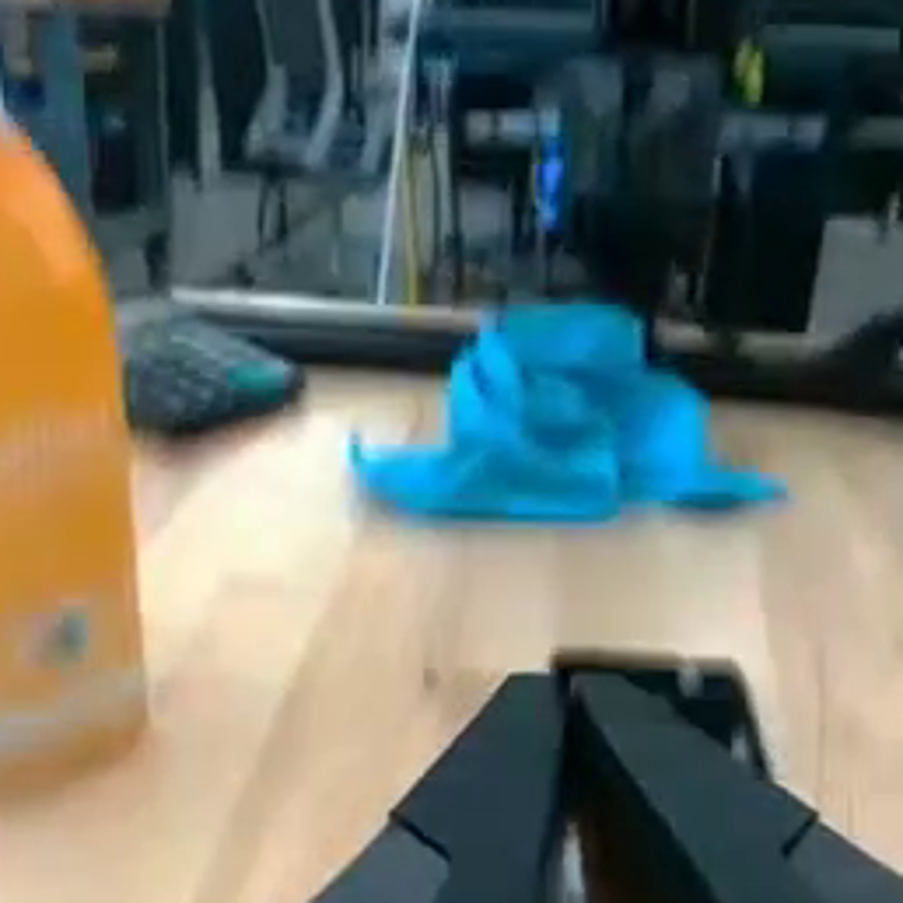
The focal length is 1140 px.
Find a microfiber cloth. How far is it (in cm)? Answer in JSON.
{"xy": [572, 446], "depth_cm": 57.5}
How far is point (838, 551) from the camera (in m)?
0.543
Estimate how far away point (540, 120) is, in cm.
56.4
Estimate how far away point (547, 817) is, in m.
0.074
